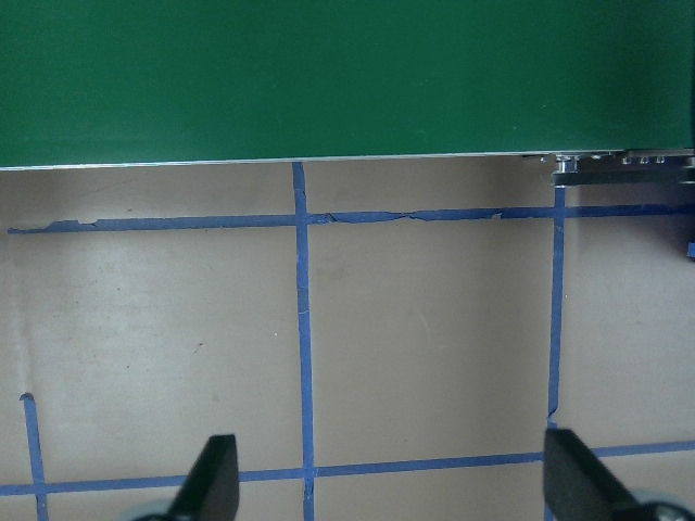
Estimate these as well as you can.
Q1. what depth is the spot at pixel x=276, y=435 at
In inches, please.
A1. Maybe 18.6 inches.

Q2. Find the depth of the spot at pixel x=177, y=237. In inches, please.
A2. Around 17.4 inches.

Q3. What's the distance from my viewpoint to the spot at pixel x=465, y=378 (inches)?
A3. The depth is 18.9 inches.

Q4. What distance separates the spot at pixel x=177, y=237 from the spot at pixel x=465, y=378 (inches)?
A4. 11.6 inches

Q5. How much distance separates the camera from the spot at pixel x=55, y=445 (inches)?
A5. 17.9 inches, roughly.

Q6. I want to know how far the spot at pixel x=50, y=442 is from the camera. In inches, please.
A6. Roughly 17.9 inches.

Q7. From where this photo was taken, how far away is the spot at pixel x=528, y=326 (inches)?
A7. It's roughly 18.8 inches from the lens.

